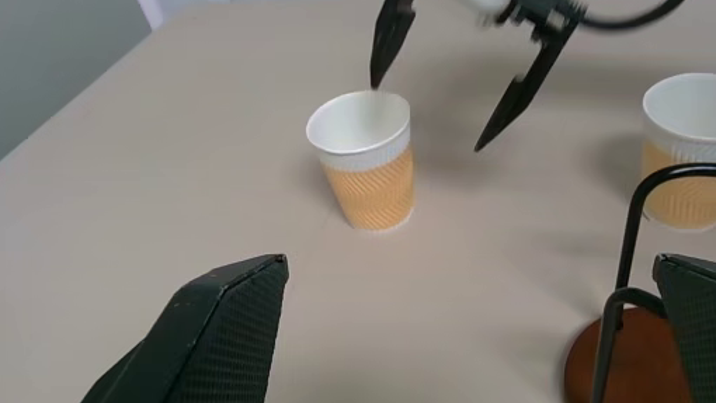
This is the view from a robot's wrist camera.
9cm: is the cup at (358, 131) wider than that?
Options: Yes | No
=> No
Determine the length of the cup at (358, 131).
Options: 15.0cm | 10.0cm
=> 10.0cm
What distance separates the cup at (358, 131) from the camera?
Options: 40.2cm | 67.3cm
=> 40.2cm
